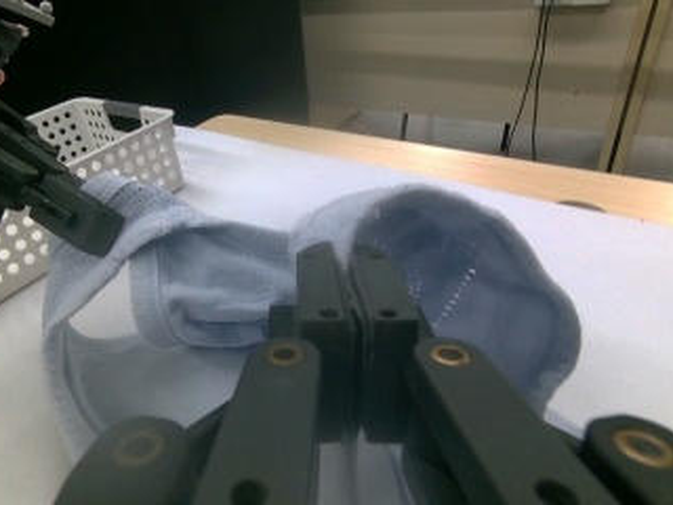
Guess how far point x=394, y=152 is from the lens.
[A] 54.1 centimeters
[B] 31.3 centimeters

[A] 54.1 centimeters

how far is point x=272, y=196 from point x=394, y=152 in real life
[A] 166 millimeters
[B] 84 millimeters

[A] 166 millimeters

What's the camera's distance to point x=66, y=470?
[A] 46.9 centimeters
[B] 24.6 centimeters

[B] 24.6 centimeters

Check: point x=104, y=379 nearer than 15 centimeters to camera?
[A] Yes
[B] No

[B] No

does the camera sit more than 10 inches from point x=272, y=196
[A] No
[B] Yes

[B] Yes

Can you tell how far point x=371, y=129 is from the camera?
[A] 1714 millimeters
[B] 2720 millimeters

[A] 1714 millimeters

